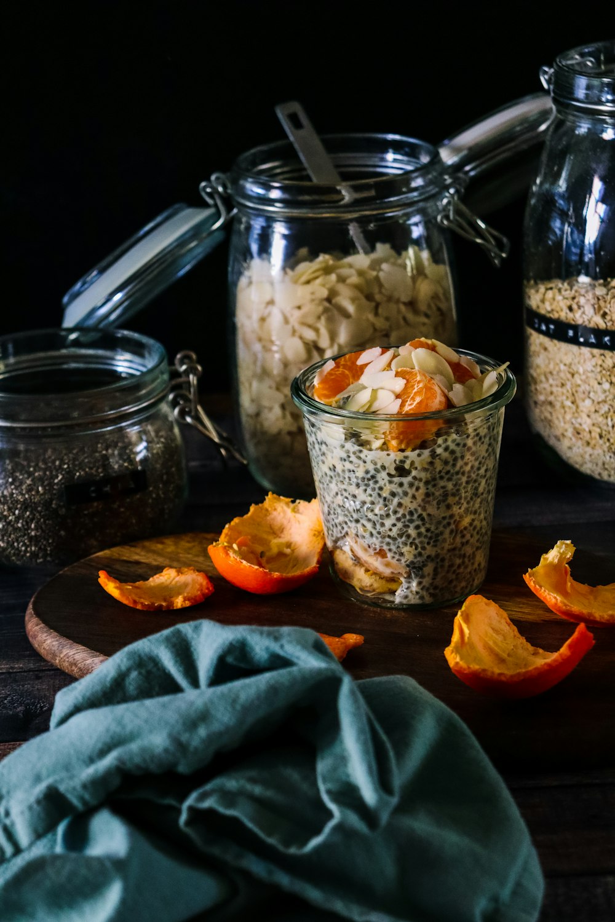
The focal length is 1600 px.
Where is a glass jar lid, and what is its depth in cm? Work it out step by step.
Pixel: (143, 267)
Edge pixels: (64, 326), (217, 211)
Size in pixels = √((217 - 64)² + (326 - 211)²) = 191 px
Real size ≈ 8.9 cm
Depth = focal length · real size / size in pixels = 1600 · 8.9 / 191 = 74.6 cm
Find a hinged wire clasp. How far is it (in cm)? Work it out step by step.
Pixel: (194, 407)
Edge pixels: (175, 356), (226, 460)
Size in pixels = √((226 - 175)² + (460 - 356)²) = 116 px
Real size ≈ 5.5 cm
Depth = focal length · real size / size in pixels = 1600 · 5.5 / 116 = 75.9 cm
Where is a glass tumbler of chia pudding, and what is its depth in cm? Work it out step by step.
Pixel: (408, 473)
Edge pixels: (406, 346), (408, 606)
Size in pixels = √((408 - 406)² + (606 - 346)²) = 260 px
Real size ≈ 10.2 cm
Depth = focal length · real size / size in pixels = 1600 · 10.2 / 260 = 62.8 cm
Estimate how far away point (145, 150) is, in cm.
82.2
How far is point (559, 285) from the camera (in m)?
0.709
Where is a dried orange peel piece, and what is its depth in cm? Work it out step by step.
Pixel: (507, 653)
Edge pixels: (452, 640), (572, 669)
Size in pixels = √((572 - 452)² + (669 - 640)²) = 123 px
Real size ≈ 4.6 cm
Depth = focal length · real size / size in pixels = 1600 · 4.6 / 123 = 59.8 cm
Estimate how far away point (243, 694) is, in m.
0.527
